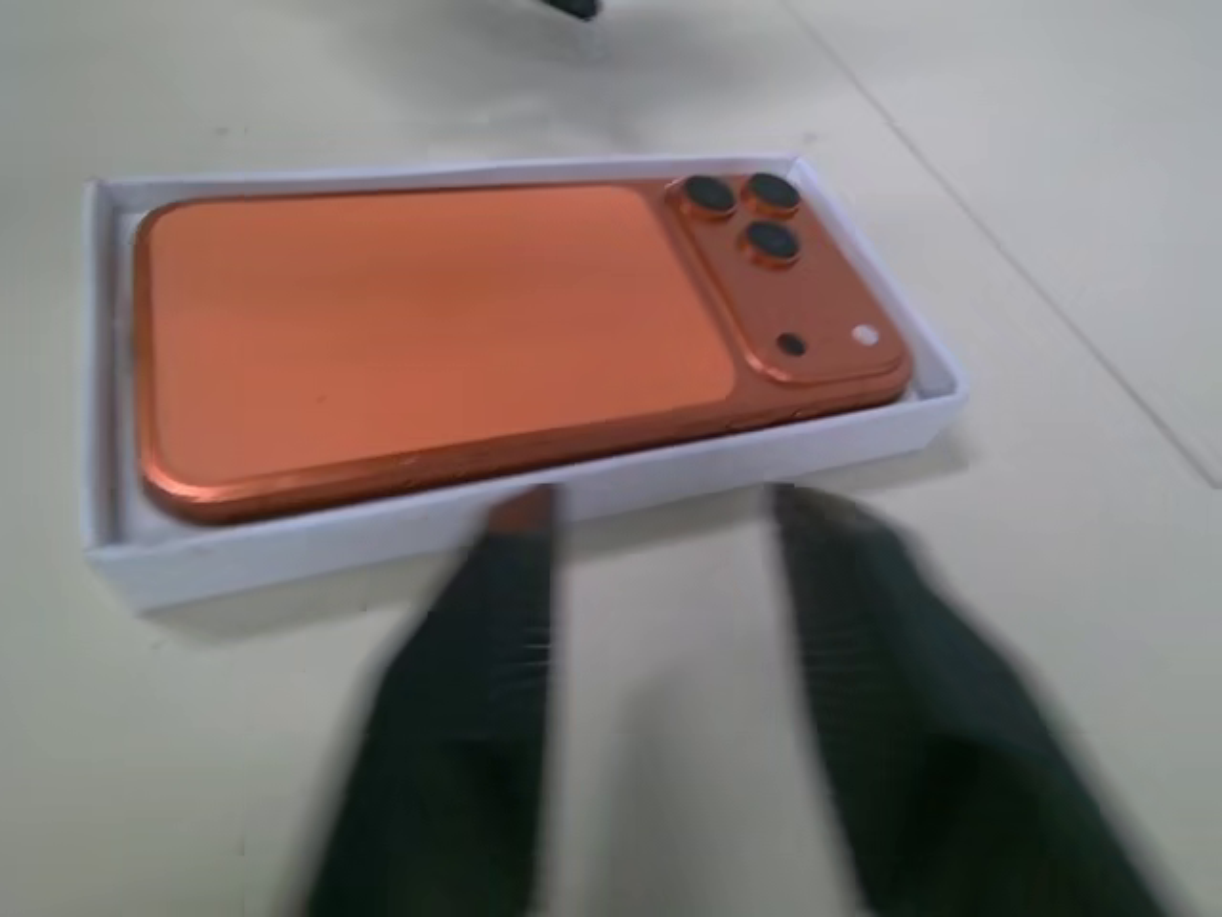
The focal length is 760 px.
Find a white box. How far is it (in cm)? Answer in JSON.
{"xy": [163, 562], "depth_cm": 12.2}
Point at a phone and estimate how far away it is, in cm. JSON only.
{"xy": [340, 348], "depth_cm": 13.0}
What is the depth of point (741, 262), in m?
0.185
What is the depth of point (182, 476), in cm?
12.2
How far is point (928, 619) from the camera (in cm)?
6.9
